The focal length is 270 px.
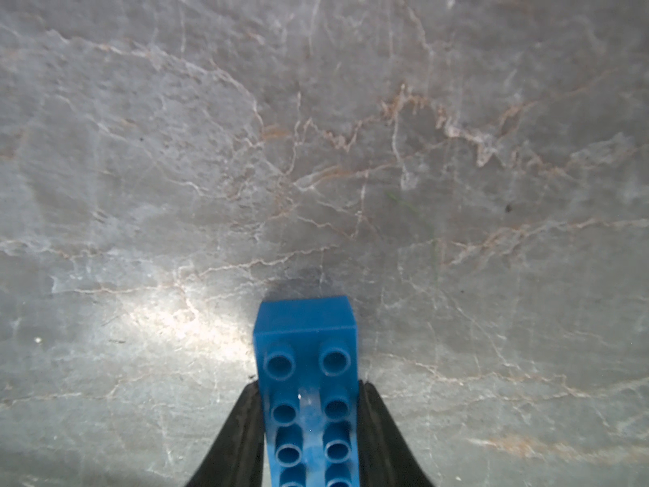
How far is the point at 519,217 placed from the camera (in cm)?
9.8

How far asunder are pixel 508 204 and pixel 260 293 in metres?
0.090

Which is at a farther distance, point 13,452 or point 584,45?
point 13,452

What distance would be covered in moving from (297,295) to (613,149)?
113 mm

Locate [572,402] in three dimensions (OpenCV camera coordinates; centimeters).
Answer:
(10.6, 6.3, 12.3)

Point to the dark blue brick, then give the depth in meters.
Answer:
(306,337), 0.083 meters

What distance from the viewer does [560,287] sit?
0.107 metres

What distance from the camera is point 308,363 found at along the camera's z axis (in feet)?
0.275

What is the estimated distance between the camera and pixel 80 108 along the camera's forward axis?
7.6 cm

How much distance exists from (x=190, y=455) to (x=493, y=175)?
0.513 ft

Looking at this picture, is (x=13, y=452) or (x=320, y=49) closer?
(x=320, y=49)

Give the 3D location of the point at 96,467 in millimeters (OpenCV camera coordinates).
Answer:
(-98, 90, 112)

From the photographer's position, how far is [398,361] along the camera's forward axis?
110 mm

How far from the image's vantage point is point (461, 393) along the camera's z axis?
0.382 feet

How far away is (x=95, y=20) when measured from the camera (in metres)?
0.071

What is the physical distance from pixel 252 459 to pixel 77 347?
0.256 ft

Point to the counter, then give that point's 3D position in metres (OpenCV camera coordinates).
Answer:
(138, 169), at (-0.058, -0.022, 0.082)

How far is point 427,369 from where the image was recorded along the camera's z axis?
112 mm
